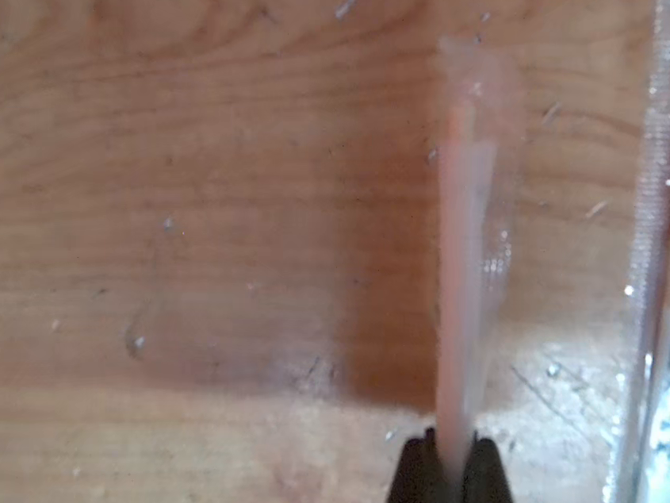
From where this photo was taken, how far away is the wooden tabletop seen at (5, 116) in cm? Answer: 10.7 centimetres
In the actual world, the wooden tabletop seen at (5, 116) is how far from pixel (98, 322) in cm? Answer: 3.9 centimetres
From where the camera stands, is pixel (155, 10) or pixel (98, 322) closer? Answer: pixel (155, 10)
What is the distance between the camera and pixel (556, 12) in cm? Answer: 8.0 centimetres
Is the separation between pixel (52, 156) and the camera under 30 centimetres? Answer: yes
